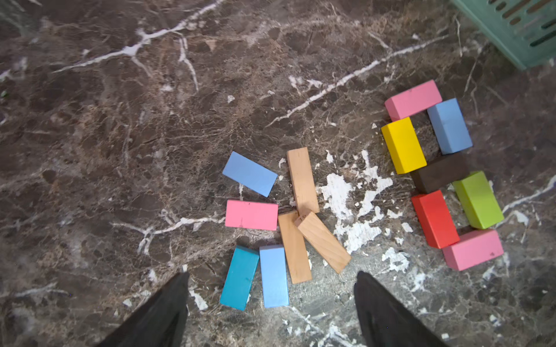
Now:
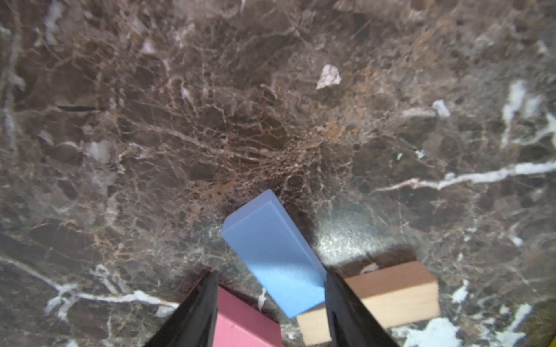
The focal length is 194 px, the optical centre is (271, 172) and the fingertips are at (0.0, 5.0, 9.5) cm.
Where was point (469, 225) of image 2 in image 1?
[310, 126]
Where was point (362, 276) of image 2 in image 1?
[280, 165]
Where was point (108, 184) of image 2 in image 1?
[163, 166]
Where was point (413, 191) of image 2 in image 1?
[279, 122]
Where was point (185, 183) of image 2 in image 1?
[192, 153]
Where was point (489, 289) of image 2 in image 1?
[340, 150]
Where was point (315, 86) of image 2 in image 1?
[227, 102]
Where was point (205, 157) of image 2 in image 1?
[198, 140]
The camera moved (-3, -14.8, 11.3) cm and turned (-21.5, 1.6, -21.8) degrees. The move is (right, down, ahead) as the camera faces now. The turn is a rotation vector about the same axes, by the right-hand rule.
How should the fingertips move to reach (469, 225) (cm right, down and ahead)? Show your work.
Same point in image 1: (310, 126)
Lens distortion: small, but non-square pixels can throw off triangulation
Depth ≈ 10.4 cm
Right of the camera = (x − centre x) × depth / focal length = (469 − 271) × 10.4 / 194 = 10.6 cm
Down from the camera = (y − centre y) × depth / focal length = (225 − 172) × 10.4 / 194 = 2.8 cm
Offset = (right, down, depth) − fingertips = (10.6, 2.8, 10.4) − (0.0, 5.0, 9.5) = (10.6, -2.2, 0.9) cm
Between the fingers? no
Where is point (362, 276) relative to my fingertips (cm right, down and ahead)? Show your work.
Same point in image 1: (280, 165)
Lens distortion: small
With the camera's turn undone = (280, 165) rotated by (21.5, -1.6, 21.8) degrees = (292, 93)
Disparity in y = 93 − 276 = -183 px
Pixels from centre = 93 − 172 = -79 px
Depth = (focal length × move down − pixels from centre × move ahead) / disparity = (194 × (-14.8) − (-79) × 11.3) / (-183) = (-2871.2 − (-892.7)) / (-183) = -1978.5 / (-183) = 10.8 cm
Right of the camera ≈ 5.1 cm
Down from the camera ≈ 5.4 cm
Offset = (right, down, depth) − fingertips = (5.1, 5.4, 10.8) − (0.0, 5.0, 9.5) = (5.1, 0.4, 1.3) cm
Between the fingers? no
